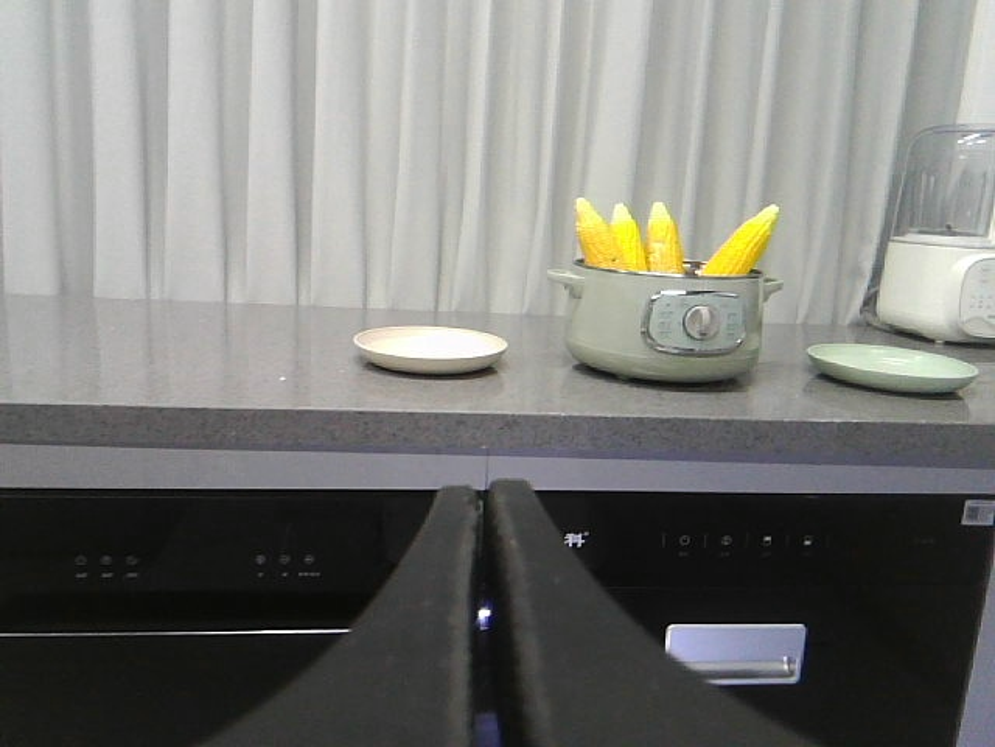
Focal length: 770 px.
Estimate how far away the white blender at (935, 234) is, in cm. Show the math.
True size ≈ 35.9 cm
Edge pixels: (935, 128), (935, 340)
Size in the image = 340 - 128 = 212 px
Depth = focal length · true size / size in the image = 770 · 35.9 / 212 = 130.4 cm
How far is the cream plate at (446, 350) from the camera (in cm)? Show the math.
True size ≈ 17.4 cm
Edge pixels: (356, 344), (500, 355)
Size in the image = √((500 - 356)² + (355 - 344)²) = 144 px
Depth = focal length · true size / size in the image = 770 · 17.4 / 144 = 93.0 cm
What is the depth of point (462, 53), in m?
1.322
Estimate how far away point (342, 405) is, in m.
0.745
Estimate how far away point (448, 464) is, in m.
0.760
